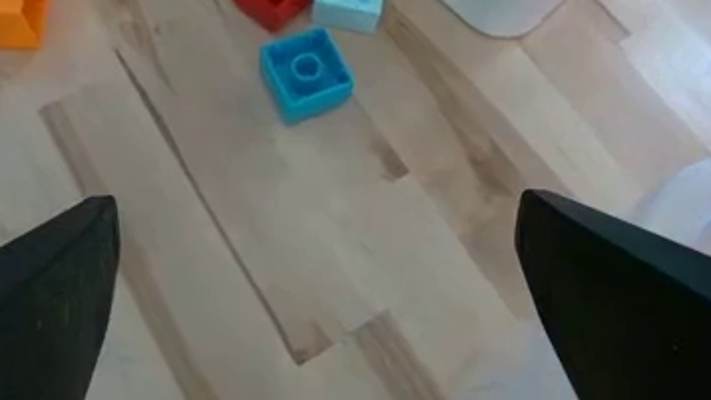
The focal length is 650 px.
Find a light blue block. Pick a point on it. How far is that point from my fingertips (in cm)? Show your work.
Where the fingertips would meet: pixel (335, 230), depth: about 10.9 cm
Light blue block: pixel (307, 74), depth: about 29.4 cm
Ahead = object depth - fingertip depth = 29.4 - 10.9 = 18.5 cm
Right of the fingertips: about 0.6 cm
Down from the fingertips: about -3.9 cm
Distance = sqrt(ahead^2 + right^2 + down^2) = sqrt(18.5^2 + 0.6^2 + (-3.9)^2) = 18.9 cm
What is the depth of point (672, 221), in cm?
13.3
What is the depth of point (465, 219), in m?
0.28
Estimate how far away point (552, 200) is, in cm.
10.0
